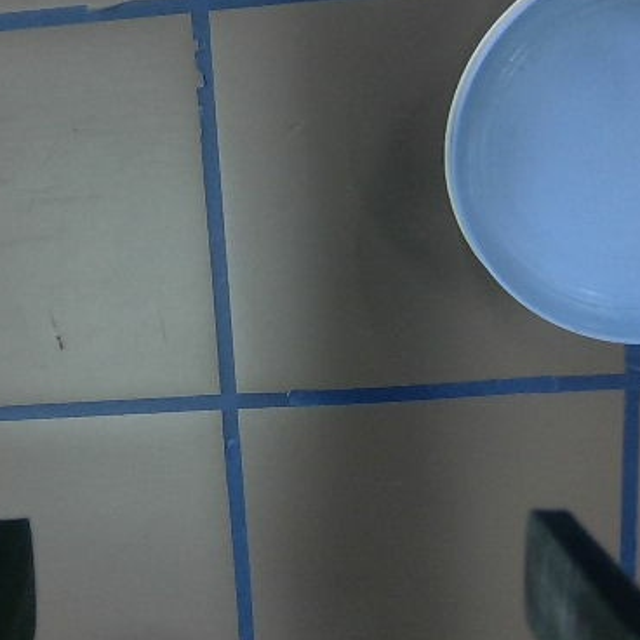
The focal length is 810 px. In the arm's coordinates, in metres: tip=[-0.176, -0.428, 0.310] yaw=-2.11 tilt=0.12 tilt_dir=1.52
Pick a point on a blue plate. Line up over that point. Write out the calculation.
Blue plate: pixel (607, 122)
Spot straight below the gripper: (294, 246)
Error right in the picture ≈ 0.174 m
Error up in the picture ≈ 0.070 m
Picture right, in the arm's axes = (cos(yaw), sin(yaw)) = (cos(-2.11), sin(-2.11)) = (-0.513, -0.858)
Picture up, in the arm's axes = (-sin(yaw), cos(yaw)) = (0.858, -0.513)
Move = error right × picture right + error up × picture up = 0.174 × (-0.513, -0.858) + 0.070 × (0.858, -0.513) = (-0.029, -0.185) m
Goal = tip + move = (-0.176, -0.428) + (-0.029, -0.185) = (-0.205, -0.613) m
Length of the move = √((-0.029)² + (-0.185)²) = 0.187 m
Lined up before the move (within 0.02 m)? 0.187 ≥ 0.02, so no
